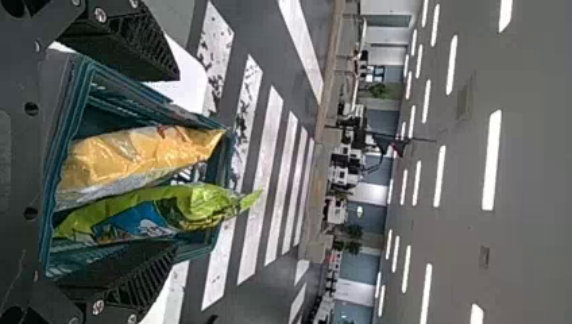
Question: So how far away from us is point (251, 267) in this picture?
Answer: 3.524 m

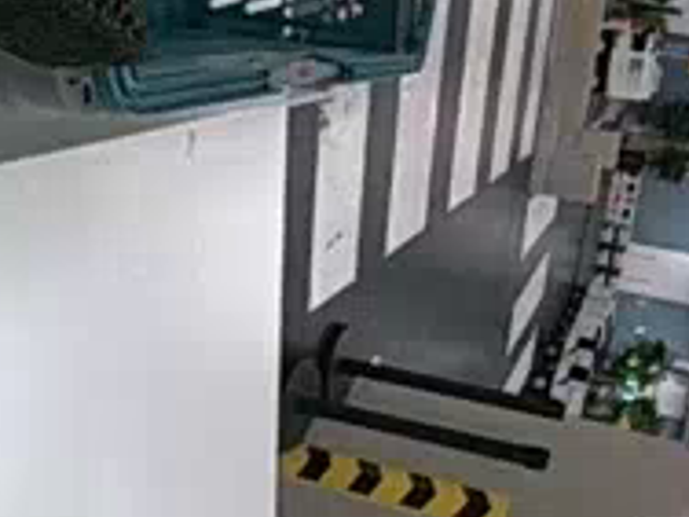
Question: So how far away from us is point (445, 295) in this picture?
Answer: 4.551 m

